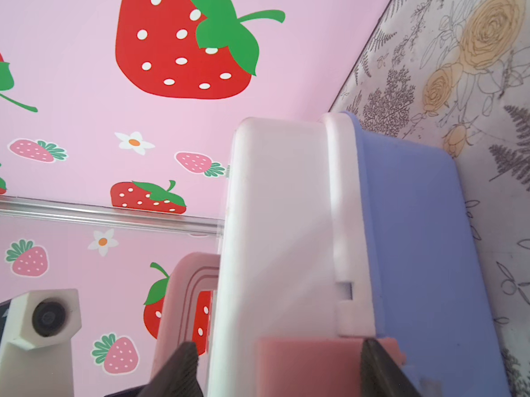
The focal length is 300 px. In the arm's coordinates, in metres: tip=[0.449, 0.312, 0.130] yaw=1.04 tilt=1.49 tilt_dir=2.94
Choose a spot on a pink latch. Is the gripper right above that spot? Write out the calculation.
Pink latch: pixel (300, 394)
Where the gripper would land: (299, 361)
Offset right in the image: about -0.005 m
Offset up in the image: about -0.007 m
Image right, in the arm's axes = (cos(yaw), sin(yaw)) = (cos(1.04), sin(1.04)) = (0.506, 0.862)
Image up, in the arm's axes = (-sin(yaw), cos(yaw)) = (-0.862, 0.506)
Move = offset right * image right + offset up * image up = -0.005 * (0.506, 0.862) + (-0.007) * (-0.862, 0.506) = (0.004, -0.008) m
Target = tip + move = (0.449, 0.312) + (0.004, -0.008) = (0.453, 0.304) m
Length of the move = sqrt(0.004^2 + (-0.008)^2) = 0.009 m
Lined up (within 0.02 m)? 0.009 < 0.02, so yes
